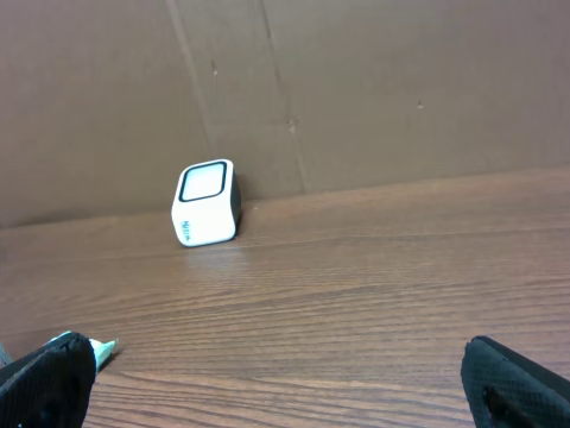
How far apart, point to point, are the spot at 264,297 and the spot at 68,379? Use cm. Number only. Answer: 34.8
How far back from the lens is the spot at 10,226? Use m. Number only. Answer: 0.894
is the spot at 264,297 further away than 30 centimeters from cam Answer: Yes.
